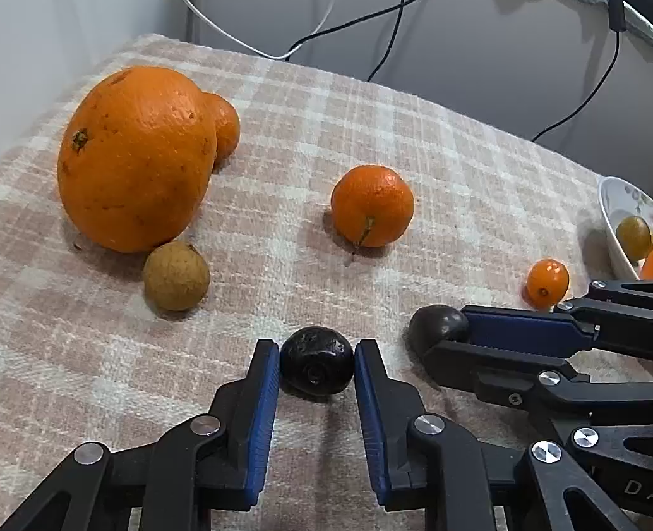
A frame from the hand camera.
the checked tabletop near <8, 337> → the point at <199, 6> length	43.6 centimeters
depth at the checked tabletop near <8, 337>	10.5 centimeters
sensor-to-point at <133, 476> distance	6.6 centimeters
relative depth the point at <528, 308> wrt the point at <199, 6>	-19.1 centimeters
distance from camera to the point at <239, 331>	13.8 centimeters
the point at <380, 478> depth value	7.1 centimeters
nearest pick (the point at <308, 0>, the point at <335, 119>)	the point at <335, 119>
